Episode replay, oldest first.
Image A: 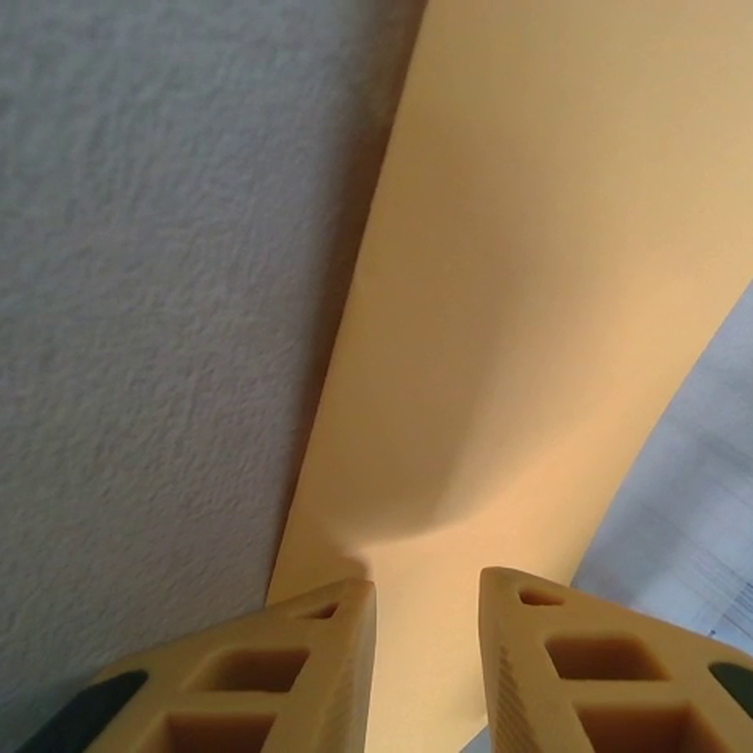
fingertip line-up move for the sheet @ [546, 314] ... 18mm to the right, 41mm up.
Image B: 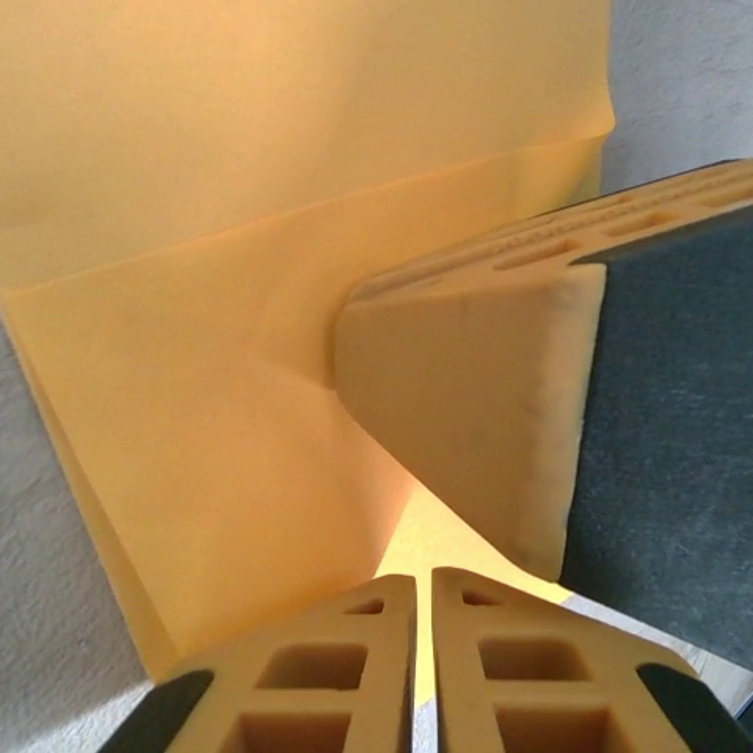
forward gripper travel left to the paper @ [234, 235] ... 5mm.
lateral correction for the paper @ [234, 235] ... Left.
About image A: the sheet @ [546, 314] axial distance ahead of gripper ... 12mm.
